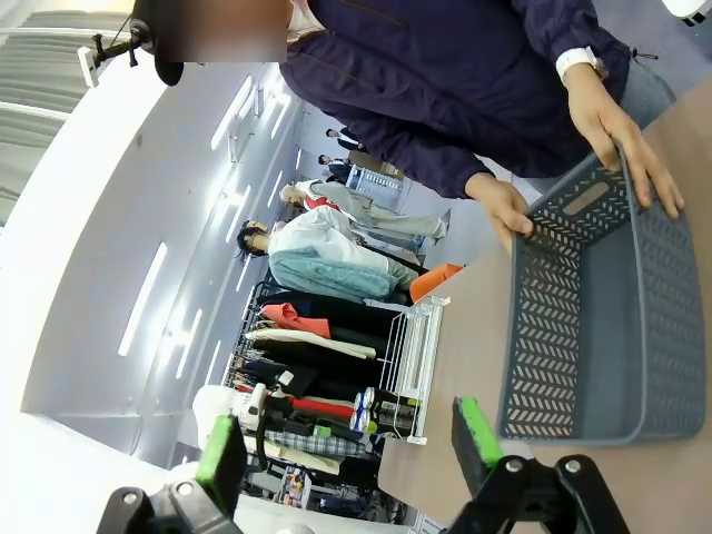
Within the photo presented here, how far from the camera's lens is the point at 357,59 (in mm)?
574

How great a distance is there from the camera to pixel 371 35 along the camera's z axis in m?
0.541

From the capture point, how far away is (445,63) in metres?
0.552

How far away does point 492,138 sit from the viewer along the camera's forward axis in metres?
0.655

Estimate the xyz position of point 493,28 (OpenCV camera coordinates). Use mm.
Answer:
(213, -374, 498)

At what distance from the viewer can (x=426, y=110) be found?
616 millimetres

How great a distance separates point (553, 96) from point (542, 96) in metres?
0.021

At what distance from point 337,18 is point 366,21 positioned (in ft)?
0.147

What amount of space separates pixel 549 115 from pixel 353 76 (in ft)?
1.090

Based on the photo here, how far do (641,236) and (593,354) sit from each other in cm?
24.4

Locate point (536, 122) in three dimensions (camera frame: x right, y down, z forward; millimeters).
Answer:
(316, -266, 604)

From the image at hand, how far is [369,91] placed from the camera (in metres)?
0.610

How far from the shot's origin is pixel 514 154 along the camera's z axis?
0.682 meters

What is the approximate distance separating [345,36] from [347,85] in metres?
0.085

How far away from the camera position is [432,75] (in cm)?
57.1

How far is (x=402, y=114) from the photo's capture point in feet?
2.078

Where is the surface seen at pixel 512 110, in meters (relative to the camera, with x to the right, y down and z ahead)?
(0.267, -0.278, 0.592)
